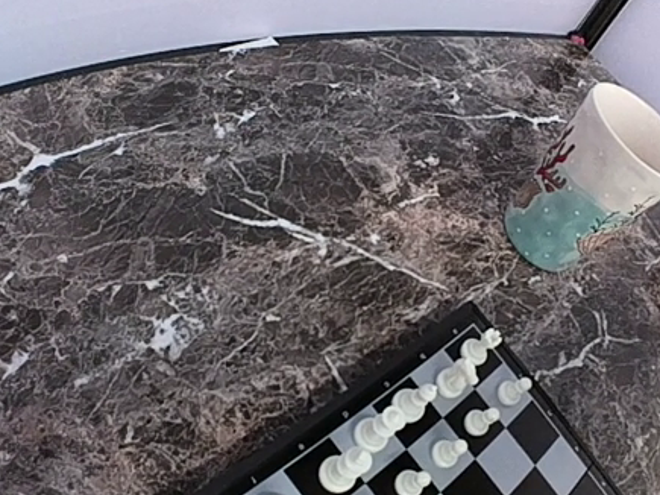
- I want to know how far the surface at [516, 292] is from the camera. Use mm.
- Close to 381mm.
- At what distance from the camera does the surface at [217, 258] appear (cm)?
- Close to 32.5cm.
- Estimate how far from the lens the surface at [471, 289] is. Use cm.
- Maybe 36.9cm.
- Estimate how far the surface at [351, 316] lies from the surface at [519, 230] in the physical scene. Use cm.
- I'd say 16.3cm.
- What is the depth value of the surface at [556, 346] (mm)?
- It's about 362mm away.
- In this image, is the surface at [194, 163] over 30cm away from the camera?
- yes
